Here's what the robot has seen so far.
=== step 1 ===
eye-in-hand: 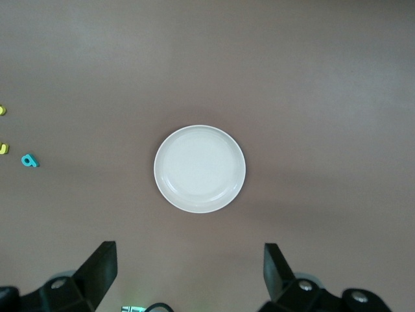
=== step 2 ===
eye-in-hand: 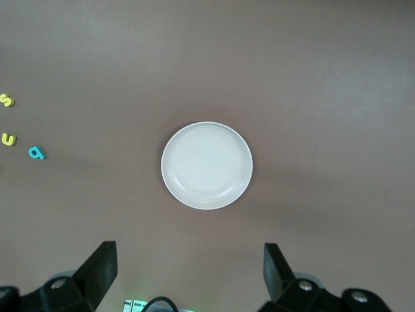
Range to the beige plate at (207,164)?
563 millimeters
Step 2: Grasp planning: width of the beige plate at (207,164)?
202 millimeters
